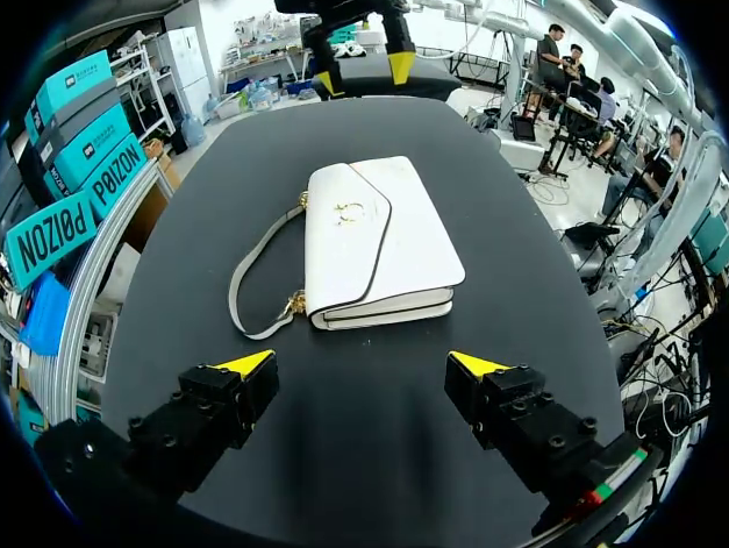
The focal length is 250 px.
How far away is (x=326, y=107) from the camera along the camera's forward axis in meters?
0.587

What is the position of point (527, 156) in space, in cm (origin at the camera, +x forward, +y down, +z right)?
(135.9, -85.3, 119.4)

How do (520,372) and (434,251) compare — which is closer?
(520,372)

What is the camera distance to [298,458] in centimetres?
16.5

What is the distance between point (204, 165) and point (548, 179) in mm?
2360

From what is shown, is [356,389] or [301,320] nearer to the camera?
[356,389]

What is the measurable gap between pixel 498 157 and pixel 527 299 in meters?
0.325

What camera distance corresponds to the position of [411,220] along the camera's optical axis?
0.229 m

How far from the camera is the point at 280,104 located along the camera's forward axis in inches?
114.50

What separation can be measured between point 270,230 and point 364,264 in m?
0.170

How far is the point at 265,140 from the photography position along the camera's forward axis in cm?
48.7

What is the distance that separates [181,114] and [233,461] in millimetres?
4121

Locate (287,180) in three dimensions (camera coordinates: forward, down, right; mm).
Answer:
(375, -155, -127)

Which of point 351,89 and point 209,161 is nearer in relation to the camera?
point 209,161

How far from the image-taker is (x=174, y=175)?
812 millimetres

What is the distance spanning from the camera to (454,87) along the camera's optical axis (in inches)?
33.16

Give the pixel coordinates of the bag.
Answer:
[373,243]

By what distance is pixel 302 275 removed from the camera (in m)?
0.271
